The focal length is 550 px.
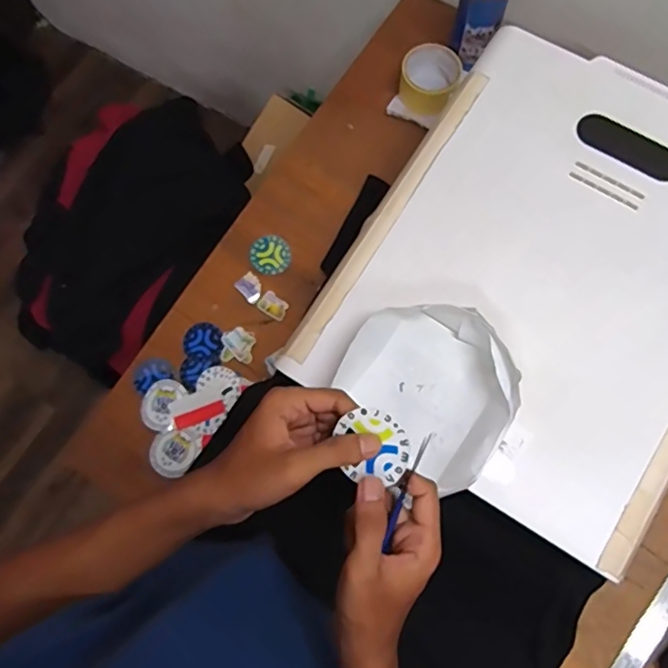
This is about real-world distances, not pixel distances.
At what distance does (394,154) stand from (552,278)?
1.119 ft

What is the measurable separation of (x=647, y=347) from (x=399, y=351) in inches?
10.08

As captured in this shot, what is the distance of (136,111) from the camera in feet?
3.63

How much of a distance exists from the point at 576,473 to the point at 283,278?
1.463 ft

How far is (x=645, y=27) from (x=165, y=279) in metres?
0.78

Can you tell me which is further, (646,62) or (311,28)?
(311,28)

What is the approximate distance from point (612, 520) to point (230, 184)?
770 millimetres

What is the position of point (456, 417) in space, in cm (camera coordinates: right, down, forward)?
(12.3, 8.5, 55.0)

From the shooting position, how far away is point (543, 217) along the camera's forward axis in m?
0.61

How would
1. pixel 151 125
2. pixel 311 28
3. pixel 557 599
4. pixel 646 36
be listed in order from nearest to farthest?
pixel 557 599
pixel 646 36
pixel 151 125
pixel 311 28

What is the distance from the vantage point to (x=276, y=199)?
79.1cm

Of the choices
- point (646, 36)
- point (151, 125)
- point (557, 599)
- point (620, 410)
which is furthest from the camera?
point (151, 125)

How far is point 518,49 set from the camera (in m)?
0.67

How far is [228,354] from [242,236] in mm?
170

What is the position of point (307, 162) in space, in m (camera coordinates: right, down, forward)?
(-0.038, -0.245, 0.805)

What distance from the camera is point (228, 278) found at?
30.67 inches

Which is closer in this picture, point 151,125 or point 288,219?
point 288,219

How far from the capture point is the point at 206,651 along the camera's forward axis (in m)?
0.36

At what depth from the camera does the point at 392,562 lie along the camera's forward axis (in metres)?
0.38

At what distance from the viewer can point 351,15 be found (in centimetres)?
182.8

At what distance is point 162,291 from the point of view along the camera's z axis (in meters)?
0.98

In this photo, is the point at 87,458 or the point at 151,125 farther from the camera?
the point at 151,125

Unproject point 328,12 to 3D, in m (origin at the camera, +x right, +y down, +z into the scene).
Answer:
(-0.017, -1.018, 1.796)
